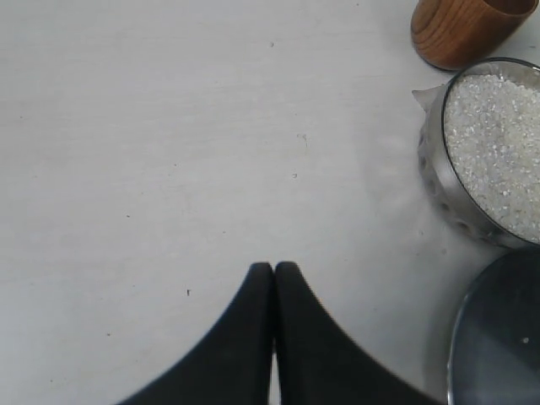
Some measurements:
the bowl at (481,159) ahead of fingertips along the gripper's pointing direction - 17.3 cm
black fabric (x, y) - Not in this picture
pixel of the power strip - No power strip visible
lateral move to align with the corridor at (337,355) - Not visible
